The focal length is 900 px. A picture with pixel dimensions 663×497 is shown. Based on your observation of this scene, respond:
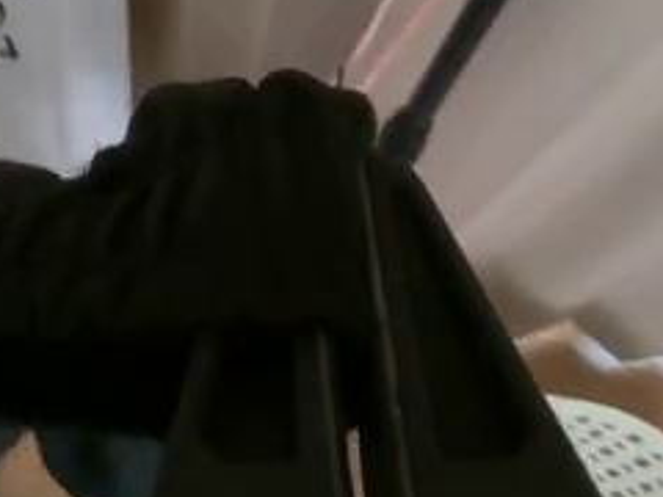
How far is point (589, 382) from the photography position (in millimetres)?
1470

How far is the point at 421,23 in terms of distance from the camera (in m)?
0.820

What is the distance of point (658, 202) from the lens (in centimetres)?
103.1

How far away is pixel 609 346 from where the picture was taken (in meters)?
1.475

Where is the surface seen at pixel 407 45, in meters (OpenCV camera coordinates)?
(0.071, -0.196, 0.857)

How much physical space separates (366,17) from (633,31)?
0.231 metres

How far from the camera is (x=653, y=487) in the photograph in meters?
1.169

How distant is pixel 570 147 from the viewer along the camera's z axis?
96.9 centimetres

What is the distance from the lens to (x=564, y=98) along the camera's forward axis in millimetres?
893

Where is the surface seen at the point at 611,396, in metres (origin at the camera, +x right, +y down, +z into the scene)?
(0.444, 0.233, 1.472)

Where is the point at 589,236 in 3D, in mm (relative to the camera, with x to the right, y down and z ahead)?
(318, -18, 1139)

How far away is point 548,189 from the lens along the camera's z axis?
41.81 inches

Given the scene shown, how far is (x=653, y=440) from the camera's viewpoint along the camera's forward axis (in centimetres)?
113.9
